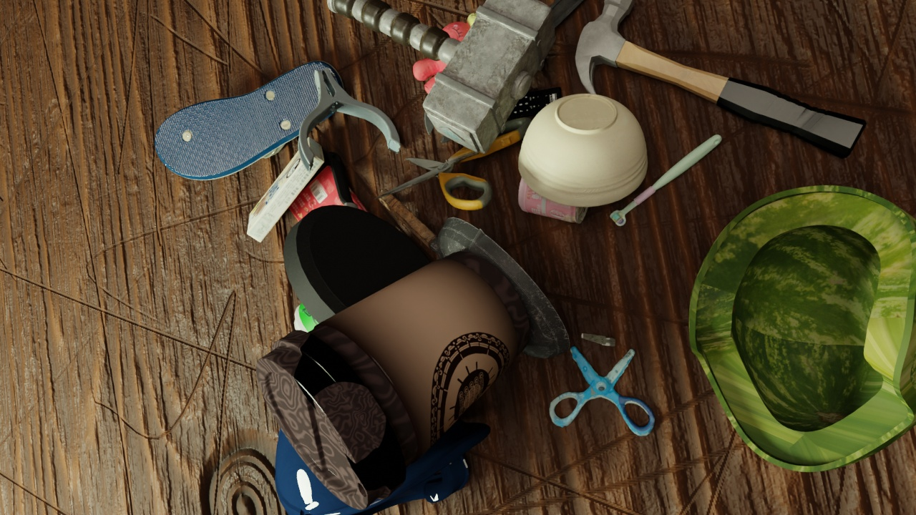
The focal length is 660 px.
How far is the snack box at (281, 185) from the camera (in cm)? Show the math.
Edges: (320, 145), (248, 236)
Actual span ≈ 16.5 cm
Span in pixels = √((320 - 248)² + (236 - 145)²) = 116 px
Depth = focal length · actual span / span in pixels = 660 · 16.5 / 116 = 93.9 cm
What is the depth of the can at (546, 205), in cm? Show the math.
Edges: (518, 191), (582, 220)
Actual span ≈ 8.6 cm
Span in pixels = √((582 - 518)² + (220 - 191)²) = 70 px
Depth = focal length · actual span / span in pixels = 660 · 8.6 / 70 = 81.1 cm
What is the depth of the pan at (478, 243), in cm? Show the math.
Edges: (389, 194), (551, 357)
Actual span ≈ 27.9 cm
Span in pixels = √((551 - 389)² + (357 - 194)²) = 230 px
Depth = focal length · actual span / span in pixels = 660 · 27.9 / 230 = 80.1 cm
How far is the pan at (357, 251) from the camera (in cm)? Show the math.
Edges: (328, 153), (398, 280)
Actual span ≈ 18.3 cm
Span in pixels = √((398 - 328)² + (280 - 153)²) = 145 px
Depth = focal length · actual span / span in pixels = 660 · 18.3 / 145 = 83.3 cm
